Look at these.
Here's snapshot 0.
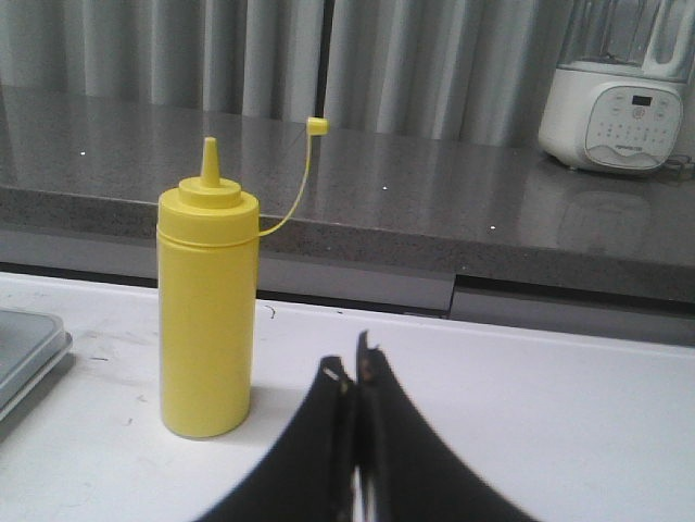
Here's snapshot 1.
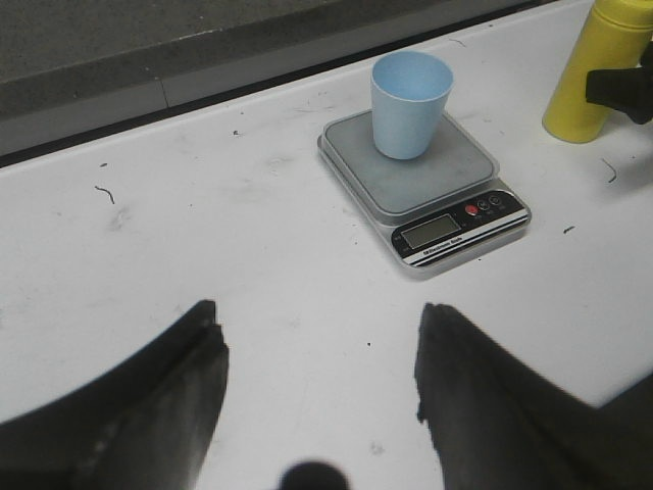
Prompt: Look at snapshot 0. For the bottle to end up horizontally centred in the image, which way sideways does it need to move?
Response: right

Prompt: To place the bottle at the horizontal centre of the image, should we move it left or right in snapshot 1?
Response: left

